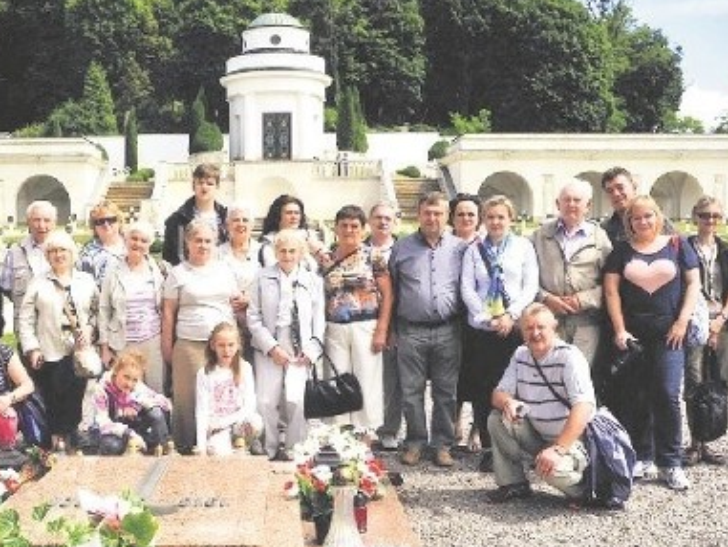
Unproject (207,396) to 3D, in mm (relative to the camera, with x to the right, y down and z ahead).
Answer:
(-920, 724, 6397)

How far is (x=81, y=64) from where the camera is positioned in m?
47.1

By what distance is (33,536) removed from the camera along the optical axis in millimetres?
3861

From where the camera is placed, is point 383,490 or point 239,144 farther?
point 239,144

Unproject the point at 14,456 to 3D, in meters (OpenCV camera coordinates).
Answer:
(-2.15, 1.12, 6.61)

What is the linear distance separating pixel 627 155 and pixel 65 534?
36.2 m

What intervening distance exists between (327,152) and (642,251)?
33.3 meters

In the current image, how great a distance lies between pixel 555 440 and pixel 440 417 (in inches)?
48.9

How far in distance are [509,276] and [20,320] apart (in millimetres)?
3104

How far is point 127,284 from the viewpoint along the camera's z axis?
688cm

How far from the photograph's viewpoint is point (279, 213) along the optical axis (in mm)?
7030

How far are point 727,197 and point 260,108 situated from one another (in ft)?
53.6

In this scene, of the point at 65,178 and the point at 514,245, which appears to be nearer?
the point at 514,245

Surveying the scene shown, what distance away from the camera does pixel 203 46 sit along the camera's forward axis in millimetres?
47387

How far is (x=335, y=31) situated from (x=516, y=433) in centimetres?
4403

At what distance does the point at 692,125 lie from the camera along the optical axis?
60.9 m

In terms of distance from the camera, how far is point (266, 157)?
122 feet

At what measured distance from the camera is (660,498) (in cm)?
655

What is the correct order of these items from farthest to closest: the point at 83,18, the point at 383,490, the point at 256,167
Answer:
1. the point at 83,18
2. the point at 256,167
3. the point at 383,490

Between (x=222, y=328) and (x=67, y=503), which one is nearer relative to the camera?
(x=67, y=503)

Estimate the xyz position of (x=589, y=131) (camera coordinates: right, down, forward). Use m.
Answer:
(9.78, -6.19, 48.86)

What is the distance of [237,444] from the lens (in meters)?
6.51

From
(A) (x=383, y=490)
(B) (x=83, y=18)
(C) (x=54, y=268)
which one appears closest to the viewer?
(A) (x=383, y=490)
